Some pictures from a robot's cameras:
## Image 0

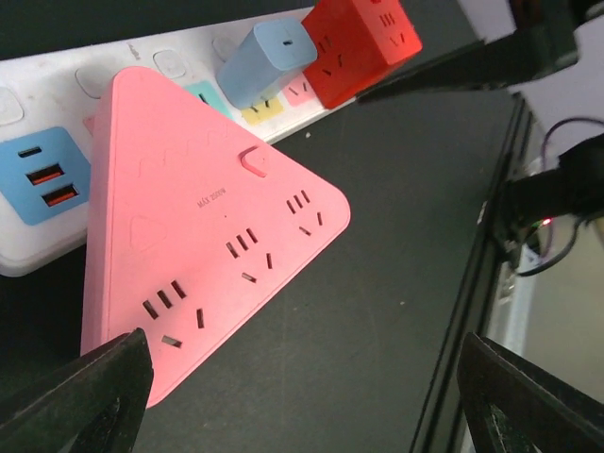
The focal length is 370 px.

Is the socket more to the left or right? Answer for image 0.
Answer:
left
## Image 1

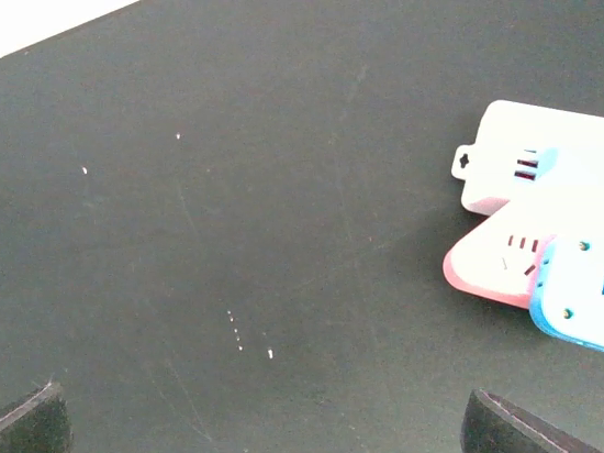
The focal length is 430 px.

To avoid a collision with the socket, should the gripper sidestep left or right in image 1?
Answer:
left
